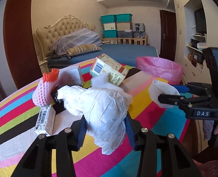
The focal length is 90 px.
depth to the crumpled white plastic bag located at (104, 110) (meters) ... 0.09
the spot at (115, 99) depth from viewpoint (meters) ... 0.10
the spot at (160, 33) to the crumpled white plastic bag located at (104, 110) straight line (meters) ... 4.27
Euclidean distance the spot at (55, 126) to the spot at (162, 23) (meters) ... 4.26
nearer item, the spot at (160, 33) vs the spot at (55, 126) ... spot at (55, 126)
